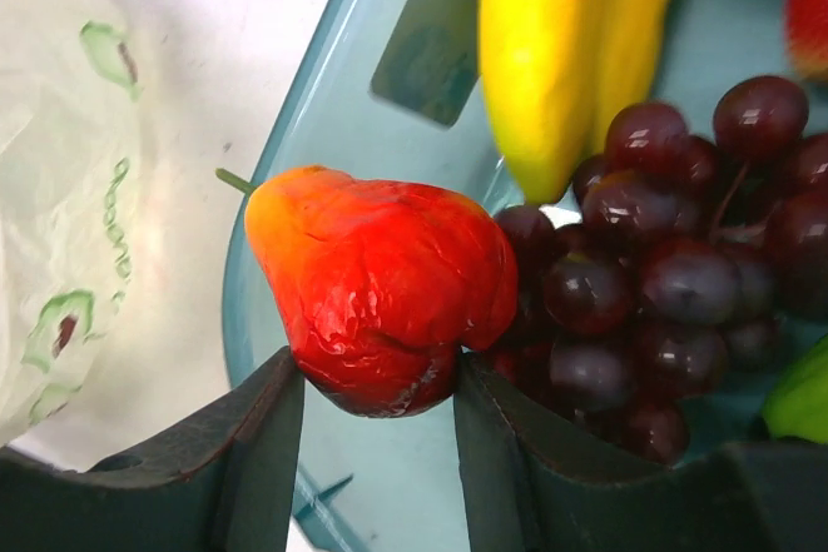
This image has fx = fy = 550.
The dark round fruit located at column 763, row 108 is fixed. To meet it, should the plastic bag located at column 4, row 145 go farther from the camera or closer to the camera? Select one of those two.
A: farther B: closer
B
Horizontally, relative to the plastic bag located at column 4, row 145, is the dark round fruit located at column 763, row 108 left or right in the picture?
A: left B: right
B
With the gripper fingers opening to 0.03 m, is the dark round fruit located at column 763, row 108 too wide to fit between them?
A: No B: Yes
A
